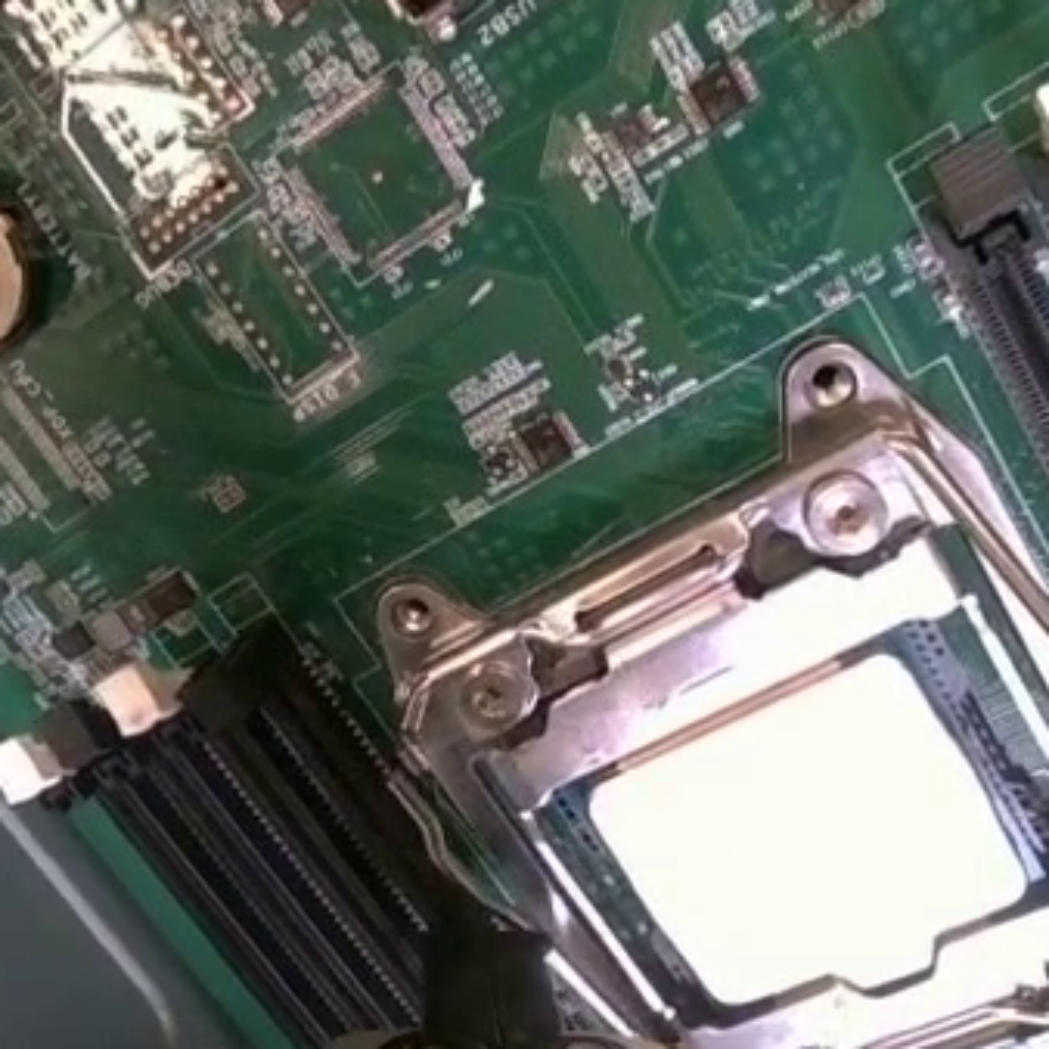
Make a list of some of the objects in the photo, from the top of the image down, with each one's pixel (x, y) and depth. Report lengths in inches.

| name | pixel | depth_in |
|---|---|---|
| metal screw | [845, 513] | 5.3 |
| metal screw | [411, 616] | 6.1 |
| metal screw | [495, 696] | 6.0 |
| black RAM slot | [259, 805] | 6.6 |

